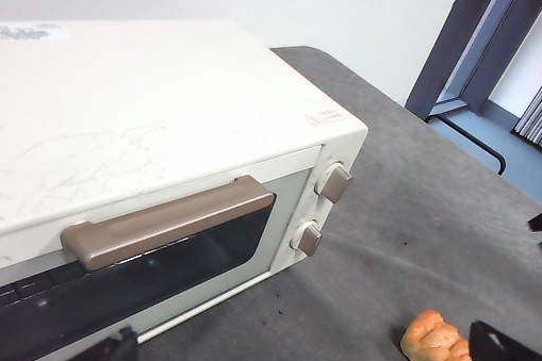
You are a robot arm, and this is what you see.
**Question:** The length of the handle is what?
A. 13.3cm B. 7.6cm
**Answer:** A

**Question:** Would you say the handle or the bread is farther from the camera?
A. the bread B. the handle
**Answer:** A

